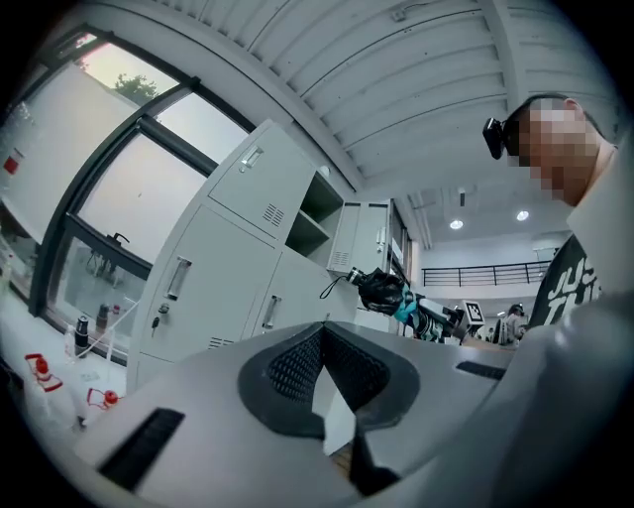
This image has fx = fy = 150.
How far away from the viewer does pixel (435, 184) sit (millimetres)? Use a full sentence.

From the viewpoint of this photo, pixel (435, 184) is 1299 mm away.

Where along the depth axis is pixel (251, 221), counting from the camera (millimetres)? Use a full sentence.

In camera coordinates, pixel (251, 221) has a depth of 450 mm.

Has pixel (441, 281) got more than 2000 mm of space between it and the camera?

Yes.

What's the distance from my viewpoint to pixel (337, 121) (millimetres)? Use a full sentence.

Relative to the camera, pixel (337, 121) sits at a depth of 1284 mm.

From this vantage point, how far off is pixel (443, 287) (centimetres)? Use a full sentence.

Along the camera's viewing axis, pixel (443, 287) is 553.3 cm out.

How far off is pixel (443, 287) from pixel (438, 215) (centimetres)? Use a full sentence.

The 3D distance between pixel (438, 215) and pixel (443, 287) comes to 320.0 cm.

